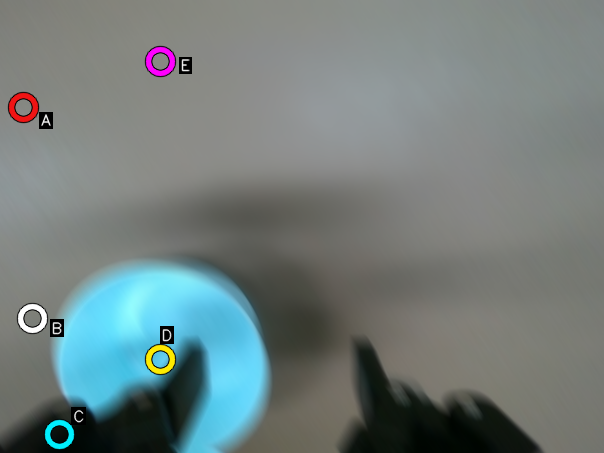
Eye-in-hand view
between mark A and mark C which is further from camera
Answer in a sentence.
I'd go with mark A.

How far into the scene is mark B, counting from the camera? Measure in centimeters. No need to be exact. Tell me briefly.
Estimated at 25 cm.

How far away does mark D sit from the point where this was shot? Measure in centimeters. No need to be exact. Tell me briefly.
Looks like 25 cm.

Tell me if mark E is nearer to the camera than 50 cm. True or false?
true

